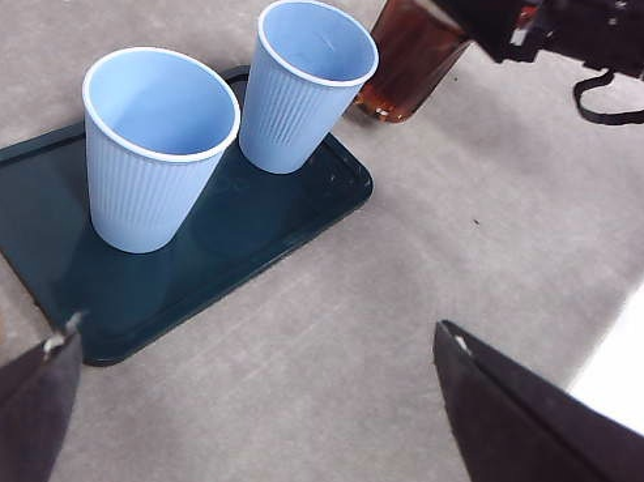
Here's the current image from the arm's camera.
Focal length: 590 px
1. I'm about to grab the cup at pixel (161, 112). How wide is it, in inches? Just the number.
3.0
